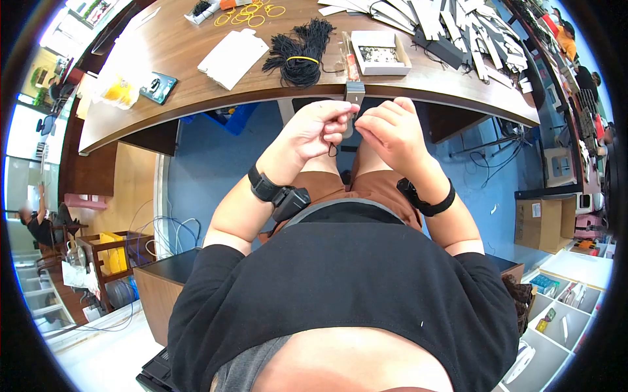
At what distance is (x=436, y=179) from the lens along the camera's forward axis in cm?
26.7

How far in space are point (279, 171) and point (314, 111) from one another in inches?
4.02

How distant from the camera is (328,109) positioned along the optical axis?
0.27 meters

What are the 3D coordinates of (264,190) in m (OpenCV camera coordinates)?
(-0.075, 0.001, 0.305)

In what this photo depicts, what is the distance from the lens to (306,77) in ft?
1.07

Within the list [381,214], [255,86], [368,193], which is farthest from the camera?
[368,193]

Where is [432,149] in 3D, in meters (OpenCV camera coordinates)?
(0.762, -0.257, 1.123)

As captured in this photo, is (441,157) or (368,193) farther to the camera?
(441,157)

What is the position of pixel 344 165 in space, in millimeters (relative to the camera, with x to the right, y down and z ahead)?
(162, -131, 1062)

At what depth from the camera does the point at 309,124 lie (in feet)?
0.90

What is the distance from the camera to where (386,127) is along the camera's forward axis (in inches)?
9.28

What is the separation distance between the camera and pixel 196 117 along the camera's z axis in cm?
101.4

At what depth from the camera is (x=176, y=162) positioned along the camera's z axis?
114.2cm

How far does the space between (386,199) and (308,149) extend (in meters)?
0.27

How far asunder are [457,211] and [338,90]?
0.33 meters

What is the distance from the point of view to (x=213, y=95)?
34.6cm

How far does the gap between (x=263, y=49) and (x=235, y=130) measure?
807 mm

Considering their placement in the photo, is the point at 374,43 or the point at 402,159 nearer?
the point at 402,159

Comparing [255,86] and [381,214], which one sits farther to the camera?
[381,214]

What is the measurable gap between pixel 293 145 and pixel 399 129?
0.478 feet

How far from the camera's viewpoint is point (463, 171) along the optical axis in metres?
1.07

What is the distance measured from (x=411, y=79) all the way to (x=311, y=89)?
0.21 meters

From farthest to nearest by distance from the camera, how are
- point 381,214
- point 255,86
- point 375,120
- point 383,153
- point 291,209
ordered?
point 381,214 > point 255,86 > point 291,209 > point 383,153 > point 375,120
